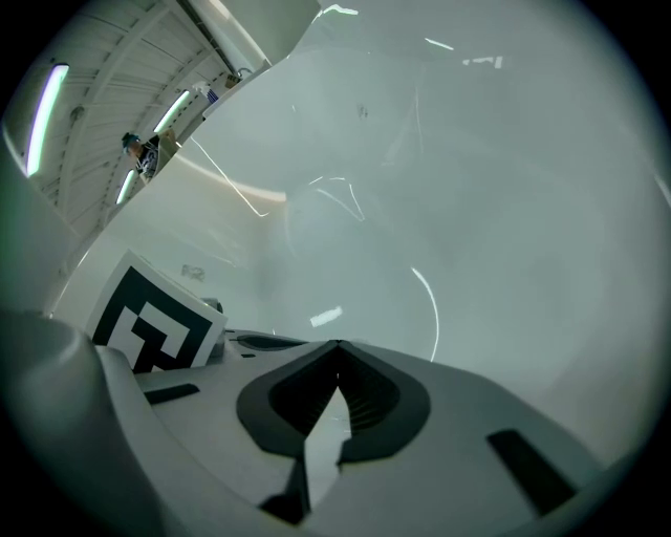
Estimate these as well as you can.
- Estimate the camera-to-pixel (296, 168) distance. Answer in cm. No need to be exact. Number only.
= 58
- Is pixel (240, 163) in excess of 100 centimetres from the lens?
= nope
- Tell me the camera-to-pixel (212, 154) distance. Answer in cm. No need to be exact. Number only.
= 50
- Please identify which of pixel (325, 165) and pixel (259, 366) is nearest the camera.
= pixel (259, 366)
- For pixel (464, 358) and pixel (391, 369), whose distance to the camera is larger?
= pixel (464, 358)
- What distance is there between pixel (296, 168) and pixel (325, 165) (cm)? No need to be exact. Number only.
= 15
